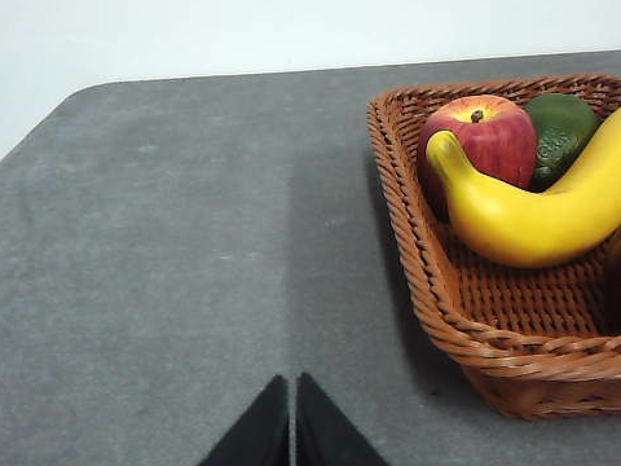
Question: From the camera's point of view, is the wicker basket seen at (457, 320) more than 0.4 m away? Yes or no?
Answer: no

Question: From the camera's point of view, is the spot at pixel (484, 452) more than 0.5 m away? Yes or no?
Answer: no

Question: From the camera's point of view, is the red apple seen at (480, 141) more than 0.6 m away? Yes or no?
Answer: no

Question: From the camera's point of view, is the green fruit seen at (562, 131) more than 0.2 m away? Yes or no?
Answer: yes

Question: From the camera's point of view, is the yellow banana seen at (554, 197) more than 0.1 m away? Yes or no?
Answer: yes

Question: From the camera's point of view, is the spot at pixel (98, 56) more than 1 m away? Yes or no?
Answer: no

